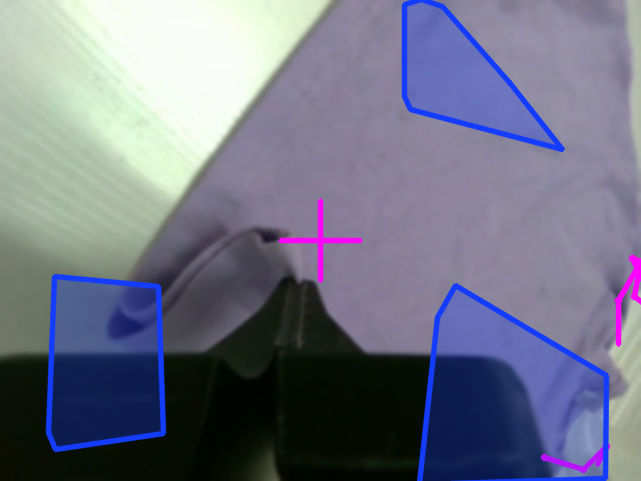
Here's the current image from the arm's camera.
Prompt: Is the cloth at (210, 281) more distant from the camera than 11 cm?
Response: Yes

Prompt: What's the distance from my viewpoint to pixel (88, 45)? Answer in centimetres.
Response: 12.1 cm

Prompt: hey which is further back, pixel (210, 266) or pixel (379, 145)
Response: Pixel (379, 145)

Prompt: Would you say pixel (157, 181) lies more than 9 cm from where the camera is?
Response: Yes

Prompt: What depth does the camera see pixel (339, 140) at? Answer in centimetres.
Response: 18.9 cm

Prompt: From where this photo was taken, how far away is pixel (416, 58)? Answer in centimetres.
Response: 20.1 cm

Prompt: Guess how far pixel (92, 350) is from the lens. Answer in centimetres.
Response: 15.0 cm

